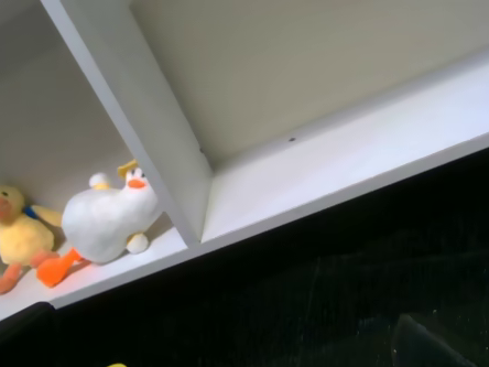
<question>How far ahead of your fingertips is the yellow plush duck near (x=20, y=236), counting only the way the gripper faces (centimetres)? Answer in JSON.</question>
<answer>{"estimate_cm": 29.2}</answer>
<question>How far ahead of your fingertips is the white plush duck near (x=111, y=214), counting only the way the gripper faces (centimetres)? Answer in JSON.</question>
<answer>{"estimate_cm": 22.4}</answer>
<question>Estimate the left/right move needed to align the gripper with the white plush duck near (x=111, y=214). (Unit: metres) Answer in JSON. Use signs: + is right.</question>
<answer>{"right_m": -0.119}</answer>
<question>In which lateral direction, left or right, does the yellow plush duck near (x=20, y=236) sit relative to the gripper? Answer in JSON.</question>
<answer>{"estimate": "left"}</answer>
